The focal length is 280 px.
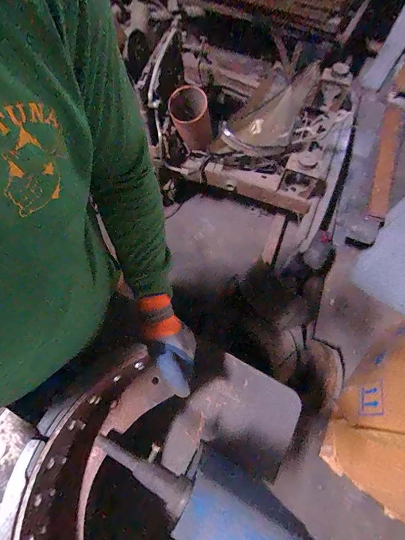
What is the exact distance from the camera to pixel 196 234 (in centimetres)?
150.4

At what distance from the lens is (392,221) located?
50.12 inches

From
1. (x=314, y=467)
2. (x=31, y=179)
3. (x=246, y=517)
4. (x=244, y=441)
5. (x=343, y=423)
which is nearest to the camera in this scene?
(x=31, y=179)

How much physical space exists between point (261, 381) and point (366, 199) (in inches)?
48.06

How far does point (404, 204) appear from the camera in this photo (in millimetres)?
1215

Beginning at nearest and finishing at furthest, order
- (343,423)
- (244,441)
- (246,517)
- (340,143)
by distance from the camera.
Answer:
(246,517) < (244,441) < (343,423) < (340,143)

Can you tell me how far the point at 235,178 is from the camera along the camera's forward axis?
1349 millimetres

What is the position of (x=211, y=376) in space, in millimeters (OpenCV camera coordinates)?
(16, 213, 568)

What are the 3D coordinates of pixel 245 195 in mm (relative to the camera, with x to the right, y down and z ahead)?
(207, -362, 1390)

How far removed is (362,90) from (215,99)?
1.049m

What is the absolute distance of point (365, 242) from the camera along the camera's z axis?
1.362 m

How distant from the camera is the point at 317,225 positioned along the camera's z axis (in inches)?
50.92

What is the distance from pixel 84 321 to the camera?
13.98 inches

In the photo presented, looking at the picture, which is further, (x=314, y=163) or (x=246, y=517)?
(x=314, y=163)

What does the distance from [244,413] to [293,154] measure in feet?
3.362

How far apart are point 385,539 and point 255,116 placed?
1.703 meters

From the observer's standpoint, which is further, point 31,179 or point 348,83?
point 348,83

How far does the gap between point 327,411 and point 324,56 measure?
5.354 ft

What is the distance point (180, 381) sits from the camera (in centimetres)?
41.7

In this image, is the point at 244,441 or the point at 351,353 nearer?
the point at 244,441

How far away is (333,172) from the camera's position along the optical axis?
140.5 centimetres

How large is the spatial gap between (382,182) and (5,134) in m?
1.595

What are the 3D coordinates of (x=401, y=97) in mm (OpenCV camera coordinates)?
(1041, -907, 1531)
